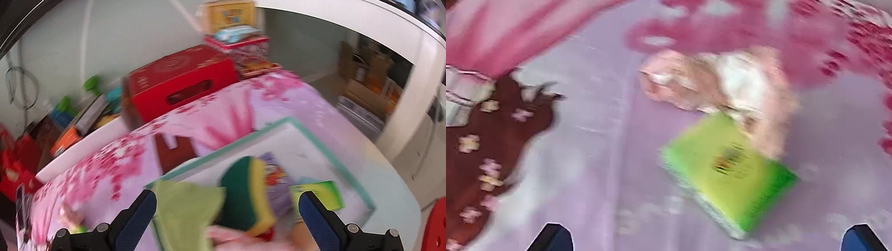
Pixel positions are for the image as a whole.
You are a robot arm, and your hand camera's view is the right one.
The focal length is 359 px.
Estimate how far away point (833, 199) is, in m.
0.21
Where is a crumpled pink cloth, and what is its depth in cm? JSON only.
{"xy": [724, 86], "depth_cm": 20.3}
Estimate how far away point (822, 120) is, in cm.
24.3
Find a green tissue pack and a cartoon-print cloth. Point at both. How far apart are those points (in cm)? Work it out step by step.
Green tissue pack: pixel (730, 176), depth ≈ 19.3 cm
Cartoon-print cloth: pixel (602, 150), depth ≈ 21.4 cm
Difference across the image ≈ 7.8 cm
Depth difference = 21.4 - 19.3 = 2.1 cm
Distance = √(difference across the image² + depth difference²) = √(7.8² + 2.1²) = 8.1 cm
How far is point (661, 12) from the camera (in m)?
0.28
